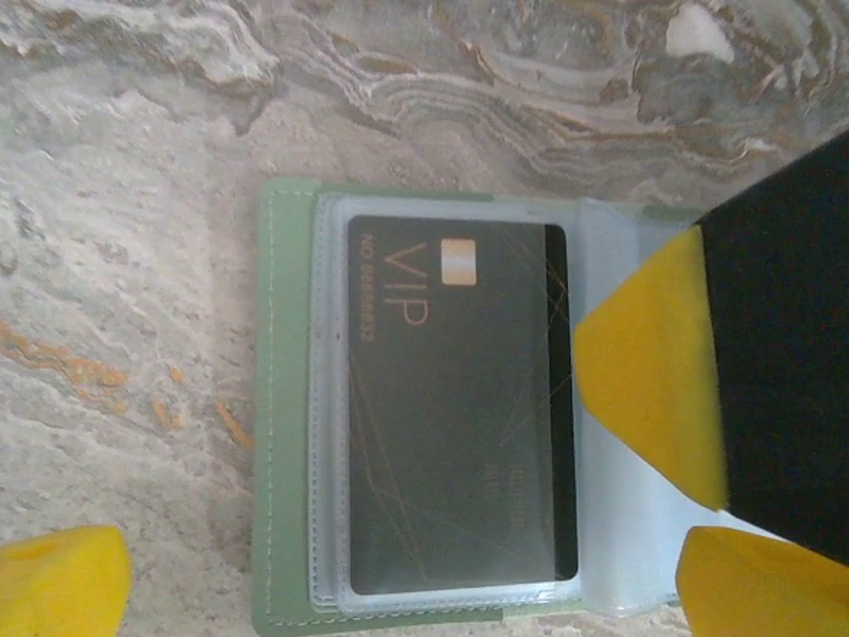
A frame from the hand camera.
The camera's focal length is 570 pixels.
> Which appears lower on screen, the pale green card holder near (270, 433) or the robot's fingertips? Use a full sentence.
In the image, the robot's fingertips appear lower than the pale green card holder near (270, 433).
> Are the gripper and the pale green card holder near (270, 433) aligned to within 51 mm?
yep
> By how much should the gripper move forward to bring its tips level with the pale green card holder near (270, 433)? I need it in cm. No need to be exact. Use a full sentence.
Counting only the direction the gripper points, the pale green card holder near (270, 433) is ahead of the jaw tips by 4 cm.
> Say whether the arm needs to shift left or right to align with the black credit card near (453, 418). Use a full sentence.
With respect to the fingers, the black credit card near (453, 418) is located on the right.
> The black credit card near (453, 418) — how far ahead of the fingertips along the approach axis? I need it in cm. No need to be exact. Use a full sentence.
In the gripper's forward direction, the gap from the tips to the black credit card near (453, 418) measures 4 cm.
